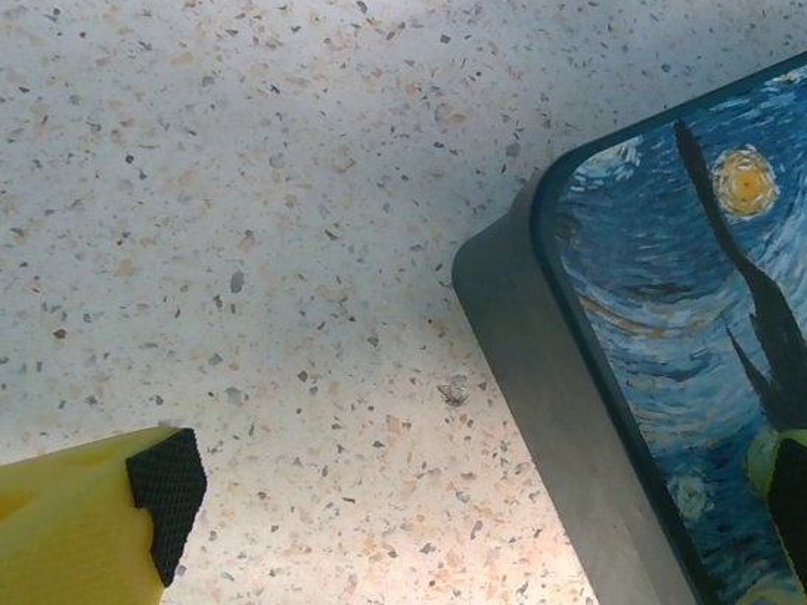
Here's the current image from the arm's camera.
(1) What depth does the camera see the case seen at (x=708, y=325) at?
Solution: 0.094 meters
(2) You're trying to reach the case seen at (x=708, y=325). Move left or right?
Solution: right
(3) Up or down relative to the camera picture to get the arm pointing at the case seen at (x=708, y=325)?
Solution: up
